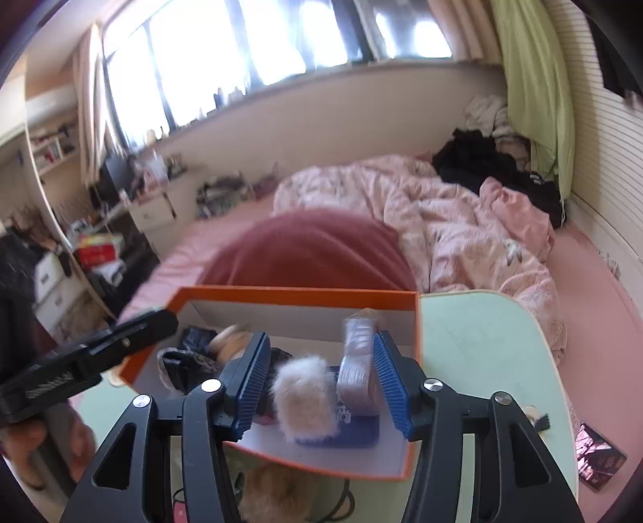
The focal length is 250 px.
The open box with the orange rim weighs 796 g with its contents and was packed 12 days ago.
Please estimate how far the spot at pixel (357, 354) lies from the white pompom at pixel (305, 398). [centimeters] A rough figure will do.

Roughly 4 centimeters in a straight line.

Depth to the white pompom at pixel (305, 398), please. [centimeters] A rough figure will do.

The depth is 13 centimeters.

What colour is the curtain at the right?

Light green

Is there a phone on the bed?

Yes, at the right.

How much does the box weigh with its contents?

The box weighs 796 g with its contents.

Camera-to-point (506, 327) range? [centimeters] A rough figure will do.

Around 19 centimeters.

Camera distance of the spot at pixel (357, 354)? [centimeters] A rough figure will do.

About 14 centimeters.

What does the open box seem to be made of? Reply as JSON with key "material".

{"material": "cardboard"}

